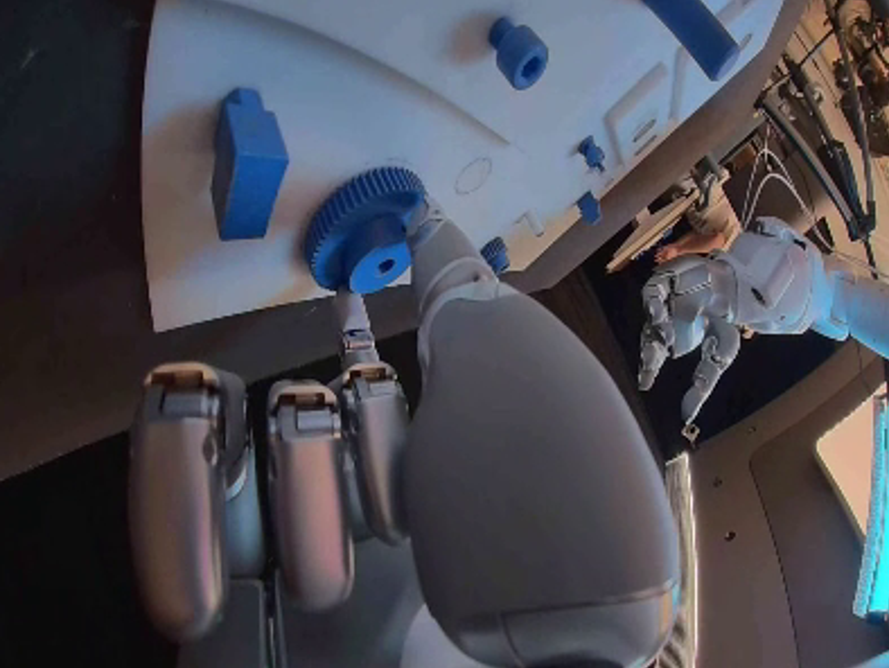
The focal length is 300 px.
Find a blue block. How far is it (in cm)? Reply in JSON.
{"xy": [249, 159], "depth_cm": 5.5}
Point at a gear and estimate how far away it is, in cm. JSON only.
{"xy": [364, 226], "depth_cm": 12.0}
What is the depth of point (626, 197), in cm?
39.0
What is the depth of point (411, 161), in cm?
12.0
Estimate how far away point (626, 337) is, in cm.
218.9
